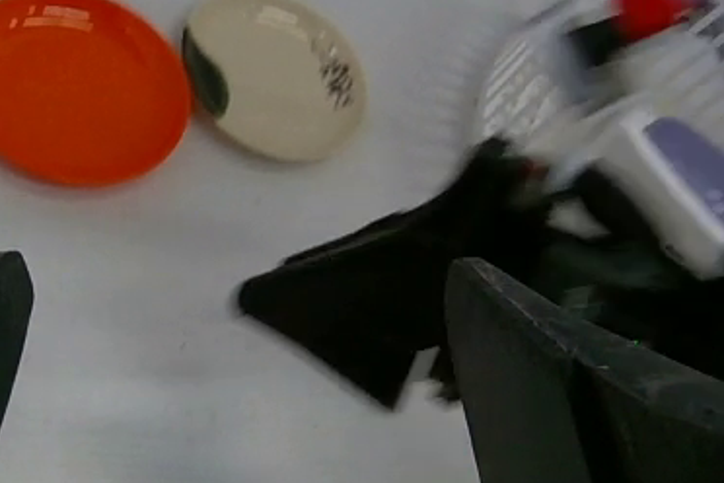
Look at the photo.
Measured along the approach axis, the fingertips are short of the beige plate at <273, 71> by 13 in.
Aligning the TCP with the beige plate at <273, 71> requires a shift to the right.
